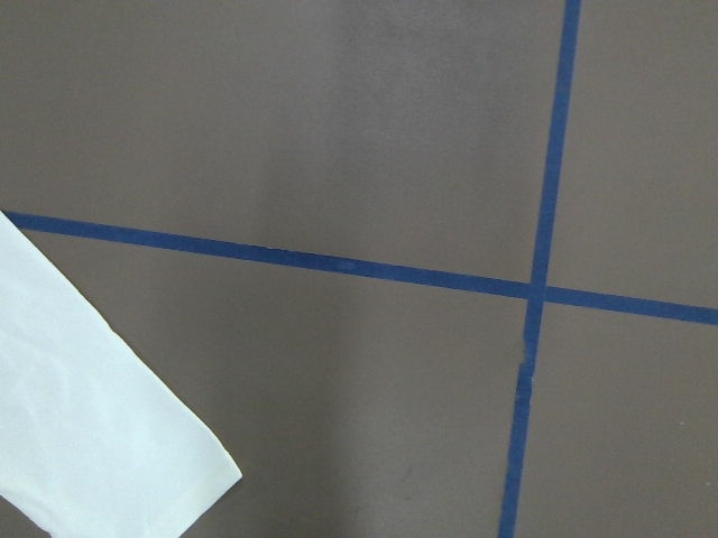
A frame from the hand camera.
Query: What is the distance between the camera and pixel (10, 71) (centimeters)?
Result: 33.8 centimeters.
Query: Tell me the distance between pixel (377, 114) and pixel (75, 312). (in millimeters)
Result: 231 millimeters.
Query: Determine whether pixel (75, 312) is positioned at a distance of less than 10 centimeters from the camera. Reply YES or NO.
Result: NO.
